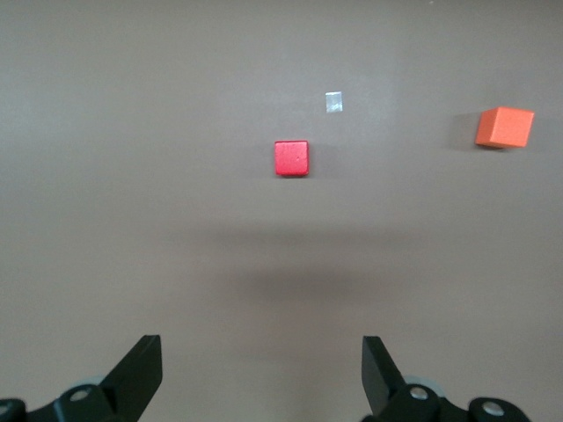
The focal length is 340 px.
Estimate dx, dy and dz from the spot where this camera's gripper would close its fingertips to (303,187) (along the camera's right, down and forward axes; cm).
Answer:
(4.0, -10.6, 38.7)

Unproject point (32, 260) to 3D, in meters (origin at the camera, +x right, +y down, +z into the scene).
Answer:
(-0.459, 0.084, 0.614)

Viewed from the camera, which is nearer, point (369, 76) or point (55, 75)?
point (369, 76)

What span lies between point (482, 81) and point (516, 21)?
0.089m

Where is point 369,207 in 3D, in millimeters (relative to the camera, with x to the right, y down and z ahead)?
(137, -11, 548)

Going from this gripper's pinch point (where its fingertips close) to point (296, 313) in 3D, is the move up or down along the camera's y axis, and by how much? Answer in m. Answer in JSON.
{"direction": "down", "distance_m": 0.108}

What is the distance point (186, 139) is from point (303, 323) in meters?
0.369

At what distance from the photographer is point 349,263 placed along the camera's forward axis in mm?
567

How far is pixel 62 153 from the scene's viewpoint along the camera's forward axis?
575mm

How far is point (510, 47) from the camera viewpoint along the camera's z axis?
49.1 cm

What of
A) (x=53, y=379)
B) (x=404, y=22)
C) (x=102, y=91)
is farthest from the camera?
(x=53, y=379)

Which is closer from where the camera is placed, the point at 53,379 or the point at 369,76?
the point at 369,76

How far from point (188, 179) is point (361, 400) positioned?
493 mm

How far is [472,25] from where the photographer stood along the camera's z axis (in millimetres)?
490

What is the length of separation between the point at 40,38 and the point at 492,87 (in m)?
0.708

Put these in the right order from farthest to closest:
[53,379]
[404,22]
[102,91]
[53,379] > [102,91] > [404,22]

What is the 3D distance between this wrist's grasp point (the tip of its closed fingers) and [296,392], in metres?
0.521

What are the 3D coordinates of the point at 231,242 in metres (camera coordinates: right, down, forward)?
(-0.089, 0.046, 0.576)

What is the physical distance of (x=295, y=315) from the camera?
590 mm

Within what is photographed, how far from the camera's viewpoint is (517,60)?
49.3cm

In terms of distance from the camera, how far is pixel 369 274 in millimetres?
567

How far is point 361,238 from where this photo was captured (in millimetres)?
558

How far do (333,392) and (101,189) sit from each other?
54.2 cm

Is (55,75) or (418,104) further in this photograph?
(55,75)

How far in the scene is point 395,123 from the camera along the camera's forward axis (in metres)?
0.523

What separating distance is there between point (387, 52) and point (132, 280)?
0.566m

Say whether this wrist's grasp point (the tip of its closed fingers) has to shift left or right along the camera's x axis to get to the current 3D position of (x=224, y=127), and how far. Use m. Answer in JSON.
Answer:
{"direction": "left", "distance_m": 0.085}
